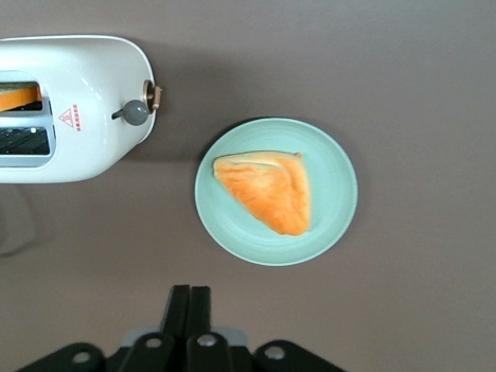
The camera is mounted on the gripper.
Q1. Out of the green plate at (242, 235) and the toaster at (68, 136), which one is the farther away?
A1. green plate

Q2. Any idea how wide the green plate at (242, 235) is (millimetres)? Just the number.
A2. 202

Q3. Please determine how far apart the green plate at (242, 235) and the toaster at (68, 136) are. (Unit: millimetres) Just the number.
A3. 275

